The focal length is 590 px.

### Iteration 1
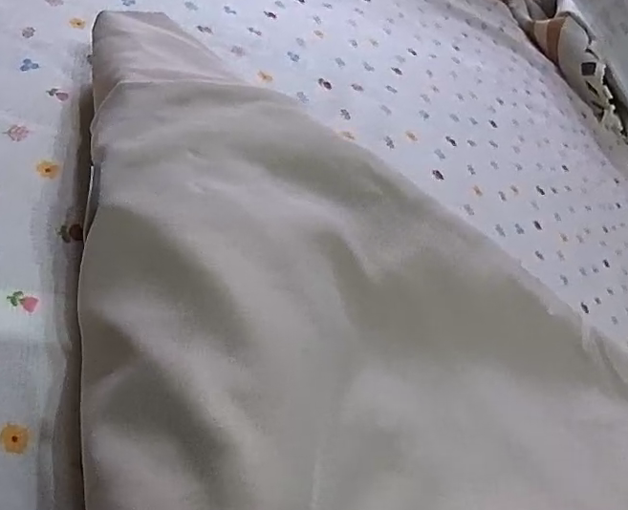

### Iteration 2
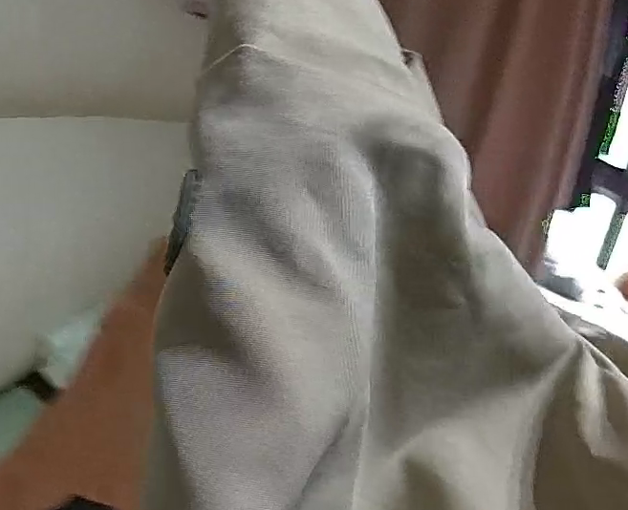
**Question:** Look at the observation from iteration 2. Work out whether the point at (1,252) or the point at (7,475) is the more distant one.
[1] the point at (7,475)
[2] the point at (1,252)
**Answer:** [2]

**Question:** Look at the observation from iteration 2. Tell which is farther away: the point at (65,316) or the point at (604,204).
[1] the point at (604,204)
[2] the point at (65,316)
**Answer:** [1]

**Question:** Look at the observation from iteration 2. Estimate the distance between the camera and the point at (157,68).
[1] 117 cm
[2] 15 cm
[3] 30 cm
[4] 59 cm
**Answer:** [1]

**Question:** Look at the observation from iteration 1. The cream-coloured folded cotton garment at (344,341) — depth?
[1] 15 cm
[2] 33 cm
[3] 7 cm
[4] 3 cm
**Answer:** [1]

